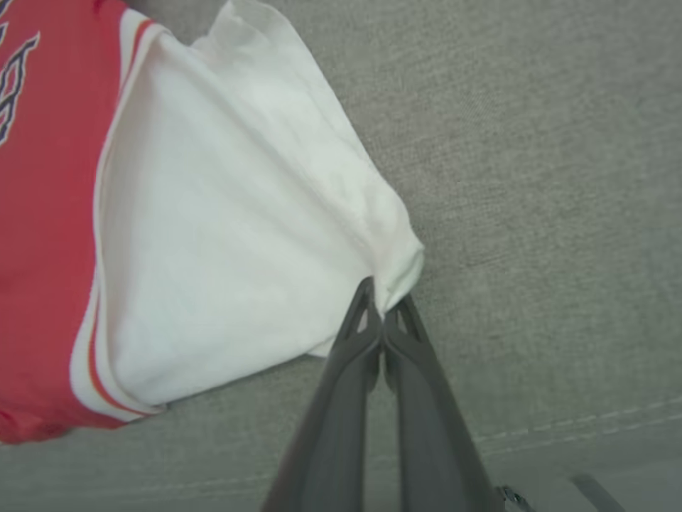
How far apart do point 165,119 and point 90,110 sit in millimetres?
37

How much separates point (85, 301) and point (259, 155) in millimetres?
95

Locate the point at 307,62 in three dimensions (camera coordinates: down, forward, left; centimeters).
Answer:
(-7.1, 12.8, 1.2)

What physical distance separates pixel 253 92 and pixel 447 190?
3.28 inches

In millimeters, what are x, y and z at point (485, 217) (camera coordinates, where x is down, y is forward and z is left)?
(-12, 111, -48)

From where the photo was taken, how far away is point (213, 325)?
13.2 centimetres

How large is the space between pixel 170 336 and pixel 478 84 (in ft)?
0.475

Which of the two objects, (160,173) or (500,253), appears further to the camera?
(160,173)

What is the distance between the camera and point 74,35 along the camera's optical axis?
0.159 m

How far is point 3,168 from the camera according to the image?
0.560 feet

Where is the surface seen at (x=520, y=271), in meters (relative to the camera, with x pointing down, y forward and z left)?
(0.005, 0.107, -0.057)

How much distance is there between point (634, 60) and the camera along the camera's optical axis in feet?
0.327

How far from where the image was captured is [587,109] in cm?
10.4

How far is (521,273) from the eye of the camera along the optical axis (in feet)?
0.349

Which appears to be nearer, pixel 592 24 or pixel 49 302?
pixel 592 24

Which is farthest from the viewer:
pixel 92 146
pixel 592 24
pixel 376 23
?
pixel 92 146

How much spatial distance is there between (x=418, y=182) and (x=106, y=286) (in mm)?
131

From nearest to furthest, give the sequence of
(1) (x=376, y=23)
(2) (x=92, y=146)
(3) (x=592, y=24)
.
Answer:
(3) (x=592, y=24) < (1) (x=376, y=23) < (2) (x=92, y=146)

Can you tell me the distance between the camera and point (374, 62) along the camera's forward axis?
128 millimetres

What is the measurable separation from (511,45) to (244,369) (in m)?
0.149

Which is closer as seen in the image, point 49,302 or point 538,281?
point 538,281

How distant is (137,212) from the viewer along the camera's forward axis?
0.147 meters

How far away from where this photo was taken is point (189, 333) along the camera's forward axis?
0.442 feet
